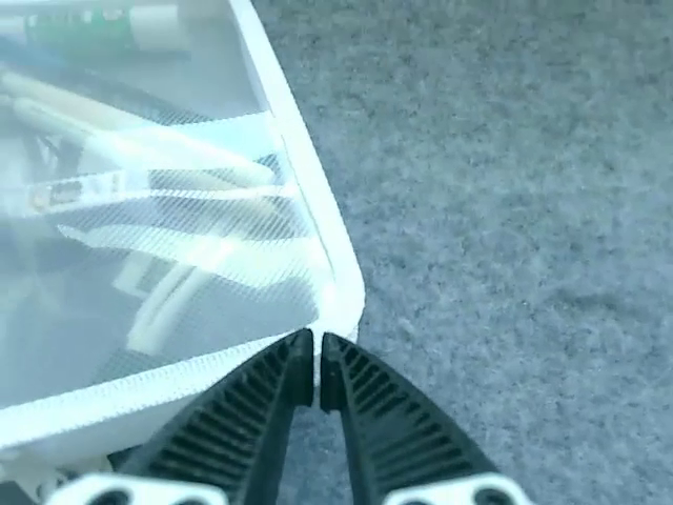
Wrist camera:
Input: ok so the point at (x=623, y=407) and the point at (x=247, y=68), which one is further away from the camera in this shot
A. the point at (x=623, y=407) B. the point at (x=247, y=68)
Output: B
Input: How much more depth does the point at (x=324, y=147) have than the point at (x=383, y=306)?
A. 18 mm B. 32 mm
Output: B
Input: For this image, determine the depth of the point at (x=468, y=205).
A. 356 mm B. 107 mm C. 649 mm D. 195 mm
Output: D
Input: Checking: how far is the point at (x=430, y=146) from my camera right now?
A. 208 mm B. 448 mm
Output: A
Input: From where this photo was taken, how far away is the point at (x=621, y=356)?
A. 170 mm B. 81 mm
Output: A
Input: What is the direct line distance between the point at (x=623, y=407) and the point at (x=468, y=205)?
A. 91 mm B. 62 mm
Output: A
